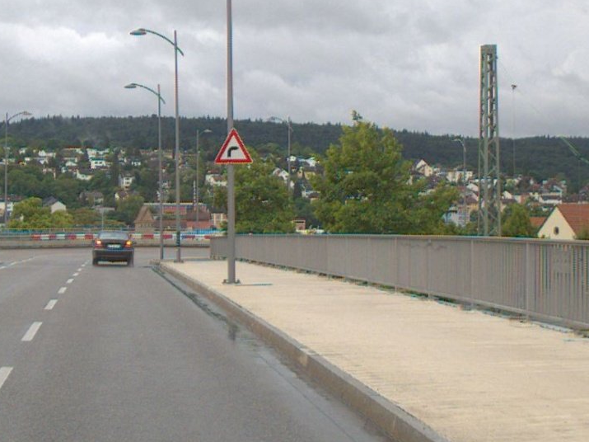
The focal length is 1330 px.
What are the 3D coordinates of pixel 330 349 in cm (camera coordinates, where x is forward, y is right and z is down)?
(1367, 36, 124)

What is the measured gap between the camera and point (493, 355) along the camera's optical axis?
499 inches

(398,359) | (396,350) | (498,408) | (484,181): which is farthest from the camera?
(484,181)

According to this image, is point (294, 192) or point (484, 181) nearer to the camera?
point (484, 181)

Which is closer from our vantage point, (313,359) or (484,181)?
(313,359)

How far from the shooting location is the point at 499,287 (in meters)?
17.9

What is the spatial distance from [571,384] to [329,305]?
32.6 ft

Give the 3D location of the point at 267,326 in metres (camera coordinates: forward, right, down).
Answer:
(17.51, -0.36, 1.31)

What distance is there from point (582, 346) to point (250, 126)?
54.1ft

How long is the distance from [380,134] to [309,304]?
34.1 m

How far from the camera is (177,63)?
5142cm

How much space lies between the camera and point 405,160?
56445 millimetres

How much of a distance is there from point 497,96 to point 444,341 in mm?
33870

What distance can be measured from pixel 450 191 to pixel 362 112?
4.83 metres

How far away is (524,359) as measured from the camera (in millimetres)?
12470

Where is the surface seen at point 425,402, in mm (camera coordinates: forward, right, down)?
(9781, 932, 1242)

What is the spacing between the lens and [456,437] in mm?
8238

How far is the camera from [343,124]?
55070 mm

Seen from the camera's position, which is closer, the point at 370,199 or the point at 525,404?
the point at 525,404

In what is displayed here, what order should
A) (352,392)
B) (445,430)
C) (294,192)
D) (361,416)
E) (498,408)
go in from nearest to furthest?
(445,430) → (498,408) → (361,416) → (352,392) → (294,192)

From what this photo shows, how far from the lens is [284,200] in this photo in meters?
64.6

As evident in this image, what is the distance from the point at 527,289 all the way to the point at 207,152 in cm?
1334

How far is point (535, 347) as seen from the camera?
13.4 m
